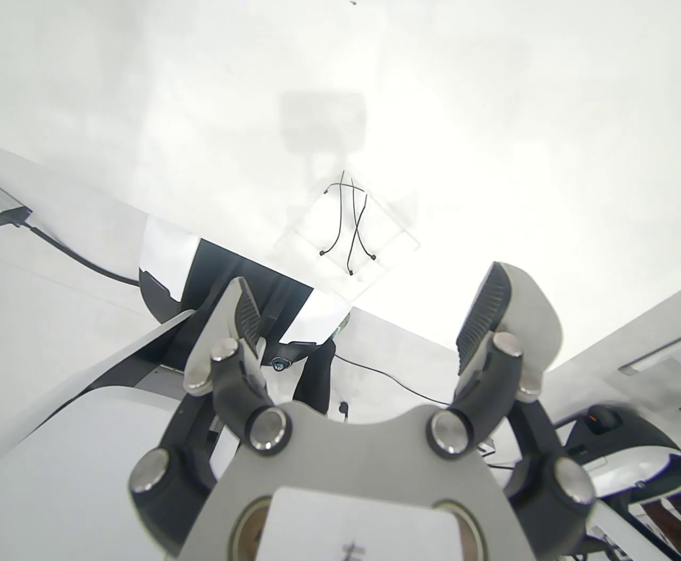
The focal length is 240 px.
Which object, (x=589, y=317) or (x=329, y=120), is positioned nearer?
(x=329, y=120)

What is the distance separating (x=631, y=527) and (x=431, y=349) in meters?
1.52

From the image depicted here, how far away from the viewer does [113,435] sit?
248mm

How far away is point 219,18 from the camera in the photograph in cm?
16.4

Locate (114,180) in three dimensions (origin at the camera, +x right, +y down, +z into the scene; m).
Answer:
(-0.229, -0.075, 0.219)

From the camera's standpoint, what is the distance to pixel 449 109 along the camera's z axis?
189 mm

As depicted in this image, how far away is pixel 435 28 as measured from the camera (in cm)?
16.4

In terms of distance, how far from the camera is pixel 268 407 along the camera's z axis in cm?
6.1

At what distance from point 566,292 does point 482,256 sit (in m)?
0.12

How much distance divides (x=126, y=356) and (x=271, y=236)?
36.0 cm

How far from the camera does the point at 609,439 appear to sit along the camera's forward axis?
1.35 metres

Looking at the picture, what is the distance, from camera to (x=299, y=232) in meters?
0.25

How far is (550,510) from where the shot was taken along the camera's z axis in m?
0.06

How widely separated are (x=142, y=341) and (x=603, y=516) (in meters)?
2.54

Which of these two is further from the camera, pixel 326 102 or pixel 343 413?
pixel 343 413

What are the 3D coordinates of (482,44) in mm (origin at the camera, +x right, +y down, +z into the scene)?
(86, -154, 168)

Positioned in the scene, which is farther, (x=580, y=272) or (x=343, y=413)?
(x=343, y=413)

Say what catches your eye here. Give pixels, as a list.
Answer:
- clear square sheet (392,233)
- black cable (81,259)
